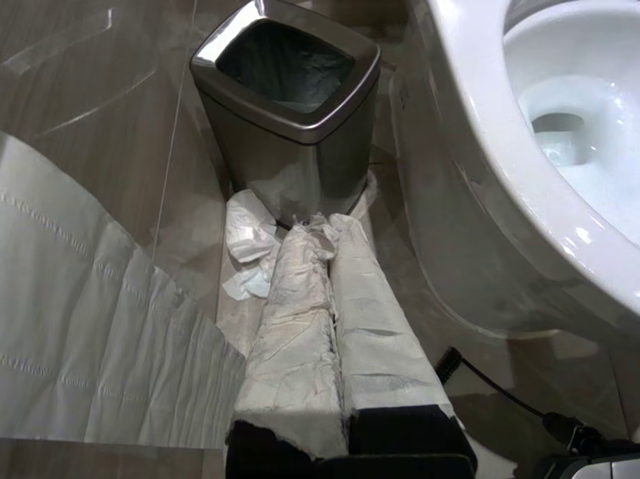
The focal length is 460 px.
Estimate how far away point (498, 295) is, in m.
0.611
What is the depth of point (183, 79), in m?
0.613
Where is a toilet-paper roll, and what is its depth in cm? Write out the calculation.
Pixel: (17, 331)
Endpoints: (29, 437), (44, 157)
Apparent size = sqrt((44 - 29)^2 + (437 - 157)^2) = 280 px
True size ≈ 10.3 cm
Depth = focal length * true size / apparent size = 460 * 10.3 / 280 = 16.9 cm
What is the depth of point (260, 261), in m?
0.779
